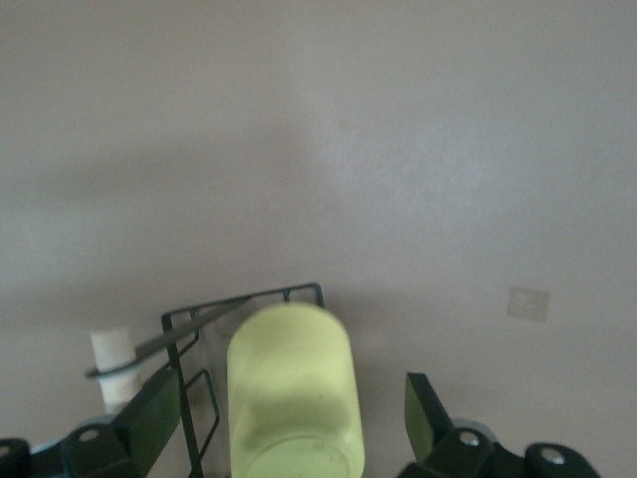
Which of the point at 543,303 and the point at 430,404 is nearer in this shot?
the point at 430,404

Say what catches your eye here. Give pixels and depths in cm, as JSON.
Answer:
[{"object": "yellow cup", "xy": [294, 387], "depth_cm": 17.0}]

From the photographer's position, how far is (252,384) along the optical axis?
7.00 inches

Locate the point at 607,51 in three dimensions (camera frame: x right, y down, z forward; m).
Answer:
(0.216, -0.143, 0.288)

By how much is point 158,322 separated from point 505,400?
0.284m

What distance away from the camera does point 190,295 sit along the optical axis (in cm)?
31.8

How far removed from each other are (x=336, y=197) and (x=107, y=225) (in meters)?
0.195

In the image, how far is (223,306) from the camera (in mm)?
311

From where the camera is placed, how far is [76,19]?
32.5 centimetres

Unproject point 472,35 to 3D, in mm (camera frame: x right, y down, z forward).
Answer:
(117, -159, 297)

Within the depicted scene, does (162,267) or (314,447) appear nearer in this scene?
(314,447)

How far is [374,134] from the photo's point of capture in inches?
11.96

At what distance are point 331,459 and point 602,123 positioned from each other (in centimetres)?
30.4

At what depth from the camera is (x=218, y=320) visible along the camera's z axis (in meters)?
0.315

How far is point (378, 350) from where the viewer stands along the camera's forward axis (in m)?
0.304

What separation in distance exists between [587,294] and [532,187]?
9.0 cm

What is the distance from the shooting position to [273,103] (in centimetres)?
31.1
